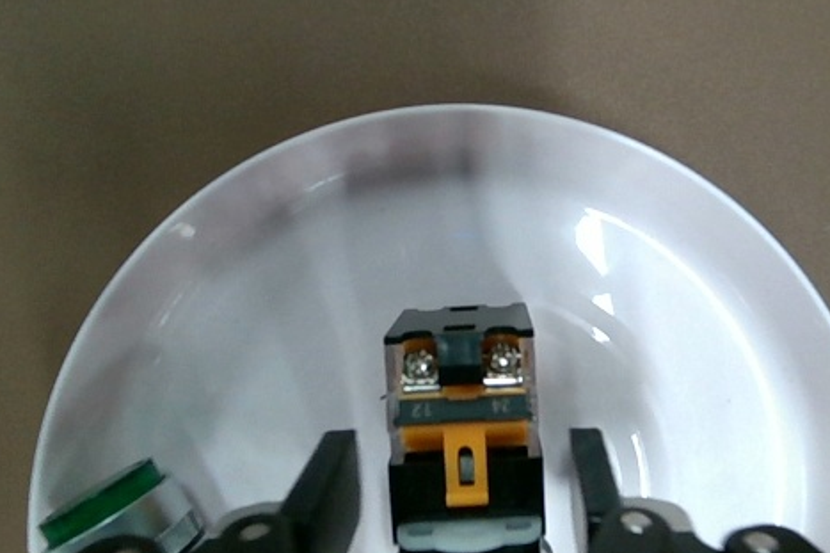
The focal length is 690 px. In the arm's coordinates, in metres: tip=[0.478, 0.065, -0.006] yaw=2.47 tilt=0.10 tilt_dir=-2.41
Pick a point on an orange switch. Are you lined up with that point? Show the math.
Orange switch: at (461, 432)
Spot straight below the gripper: (461, 463)
Offset right in the image ≈ 0.002 m
Offset up in the image ≈ 0.020 m
Image right, in the arm's axes = (cos(yaw), sin(yaw)) = (cos(2.47), sin(2.47)) = (-0.783, 0.622)
Image up, in the arm's axes = (-sin(yaw), cos(yaw)) = (-0.622, -0.783)
Move = offset right · image right + offset up · image up = 0.002 · (-0.783, 0.622) + 0.020 · (-0.622, -0.783) = (-0.014, -0.014) m
New position = tip + move = (0.478, 0.065) + (-0.014, -0.014) = (0.464, 0.051) m
Length of the move = √((-0.014)² + (-0.014)²) = 0.01980 m
Lined up (within 0.02 m)? 0.01980 < 0.02, so yes
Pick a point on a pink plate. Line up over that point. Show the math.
Pink plate: at (736, 317)
Spot straight below the gripper: (461, 463)
Offset right in the image ≈ 0.064 m
Offset up in the image ≈ 0.035 m
Image right, in the arm's axes = (cos(yaw), sin(yaw)) = (cos(2.47), sin(2.47)) = (-0.783, 0.622)
Image up, in the arm's axes = (-sin(yaw), cos(yaw)) = (-0.622, -0.783)
Move = offset right · image right + offset up · image up = 0.064 · (-0.783, 0.622) + 0.035 · (-0.622, -0.783) = (-0.072, 0.012) m
New position = tip + move = (0.478, 0.065) + (-0.072, 0.012) = (0.406, 0.077) m
Length of the move = √((-0.072)² + 0.012²) = 0.073 m
Lined up already (within 0.02 m)? 0.073 ≥ 0.02, so no
